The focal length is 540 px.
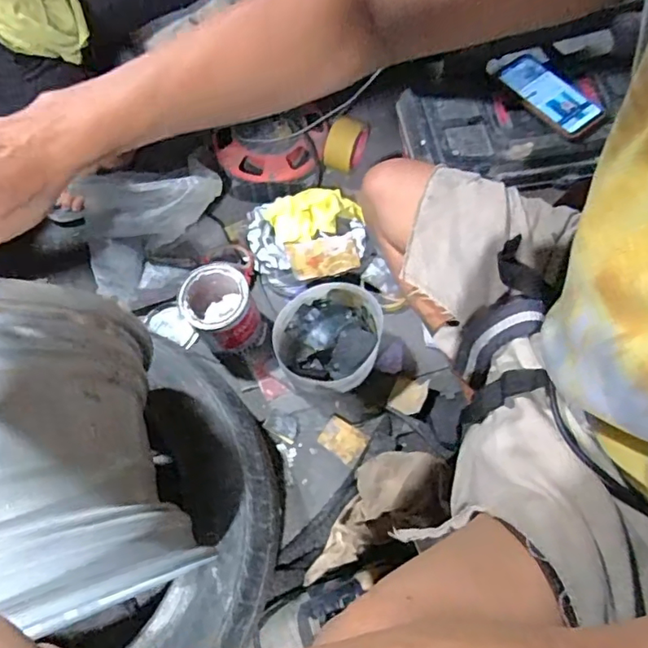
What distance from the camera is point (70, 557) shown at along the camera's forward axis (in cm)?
35.3

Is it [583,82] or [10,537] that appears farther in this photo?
[583,82]

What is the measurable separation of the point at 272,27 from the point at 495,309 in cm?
32.2

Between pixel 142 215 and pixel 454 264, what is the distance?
0.485m

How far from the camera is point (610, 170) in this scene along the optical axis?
32.0cm

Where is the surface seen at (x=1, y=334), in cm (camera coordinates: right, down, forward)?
(-24.1, 0.8, 39.9)

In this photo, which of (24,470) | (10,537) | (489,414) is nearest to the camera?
(10,537)

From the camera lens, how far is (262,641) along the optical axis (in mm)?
679

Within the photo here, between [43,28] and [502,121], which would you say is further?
[502,121]

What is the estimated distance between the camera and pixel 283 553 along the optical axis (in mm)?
757

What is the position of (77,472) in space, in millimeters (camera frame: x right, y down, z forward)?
(-190, 115, 413)

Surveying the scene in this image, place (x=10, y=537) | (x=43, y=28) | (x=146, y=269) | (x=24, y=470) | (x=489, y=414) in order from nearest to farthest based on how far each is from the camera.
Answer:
(x=10, y=537), (x=24, y=470), (x=489, y=414), (x=43, y=28), (x=146, y=269)

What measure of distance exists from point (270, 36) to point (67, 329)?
0.285 metres

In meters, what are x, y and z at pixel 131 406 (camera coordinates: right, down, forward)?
(-0.186, 0.080, 0.516)

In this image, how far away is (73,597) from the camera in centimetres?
32.7

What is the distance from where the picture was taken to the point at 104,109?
34.5 cm

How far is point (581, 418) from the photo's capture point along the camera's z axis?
428 millimetres

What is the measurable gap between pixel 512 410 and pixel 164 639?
0.453 metres

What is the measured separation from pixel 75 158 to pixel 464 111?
627mm

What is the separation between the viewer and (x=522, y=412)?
46.4cm

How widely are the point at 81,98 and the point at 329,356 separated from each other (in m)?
0.531

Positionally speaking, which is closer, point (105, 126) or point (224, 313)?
point (105, 126)

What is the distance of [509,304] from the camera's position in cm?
51.7
